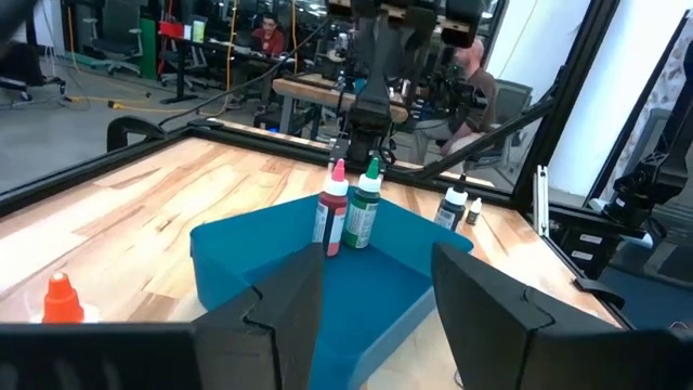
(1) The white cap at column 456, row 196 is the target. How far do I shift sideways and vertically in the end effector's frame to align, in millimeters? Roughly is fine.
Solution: Right 133 millimetres, down 103 millimetres
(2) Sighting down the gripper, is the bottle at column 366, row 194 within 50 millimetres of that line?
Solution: No
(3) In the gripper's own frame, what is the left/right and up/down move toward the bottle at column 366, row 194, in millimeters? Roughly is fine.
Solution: Right 10 millimetres, down 89 millimetres
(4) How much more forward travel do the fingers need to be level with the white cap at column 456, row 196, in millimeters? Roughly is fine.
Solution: ~348 millimetres
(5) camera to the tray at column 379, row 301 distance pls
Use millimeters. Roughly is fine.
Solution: ~377 millimetres
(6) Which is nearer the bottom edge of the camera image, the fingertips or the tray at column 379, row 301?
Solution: The tray at column 379, row 301
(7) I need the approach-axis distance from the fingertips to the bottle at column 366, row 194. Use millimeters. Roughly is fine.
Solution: ~316 millimetres
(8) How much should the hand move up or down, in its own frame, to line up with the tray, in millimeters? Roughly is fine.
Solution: Down 178 millimetres
